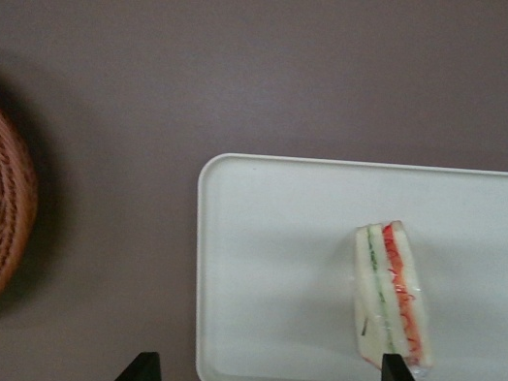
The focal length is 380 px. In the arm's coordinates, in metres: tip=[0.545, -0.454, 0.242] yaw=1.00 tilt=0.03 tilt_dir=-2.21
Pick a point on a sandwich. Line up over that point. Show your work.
Sandwich: pixel (392, 296)
Spot straight below the gripper: (295, 250)
Offset right in the picture ≈ 0.088 m
Offset up in the picture ≈ -0.030 m
Picture right, in the arm's axes = (cos(yaw), sin(yaw)) = (cos(1.00), sin(1.00)) = (0.540, 0.841)
Picture up, in the arm's axes = (-sin(yaw), cos(yaw)) = (-0.841, 0.540)
Move = offset right × picture right + offset up × picture up = 0.088 × (0.540, 0.841) + (-0.030) × (-0.841, 0.540) = (0.073, 0.058) m
Goal = tip + move = (0.545, -0.454) + (0.073, 0.058) = (0.618, -0.396) m
Distance to move = √(0.073² + 0.058²) = 0.093 m
Lined up before the move (within 0.02 m)? 0.093 ≥ 0.02, so no
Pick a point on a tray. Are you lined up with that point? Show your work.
Tray: pixel (271, 252)
Spot straight below the gripper: (295, 250)
Offset right in the picture ≈ -0.026 m
Offset up in the picture ≈ -0.002 m
Picture right, in the arm's axes = (cos(yaw), sin(yaw)) = (cos(1.00), sin(1.00)) = (0.540, 0.841)
Picture up, in the arm's axes = (-sin(yaw), cos(yaw)) = (-0.841, 0.540)
Move = offset right × picture right + offset up × picture up = -0.026 × (0.540, 0.841) + (-0.002) × (-0.841, 0.540) = (-0.012, -0.023) m
Goal = tip + move = (0.545, -0.454) + (-0.012, -0.023) = (0.533, -0.477) m
Distance to move = √((-0.012)² + (-0.023)²) = 0.026 m
Lined up (within 0.02 m)? 0.026 ≥ 0.02, so no
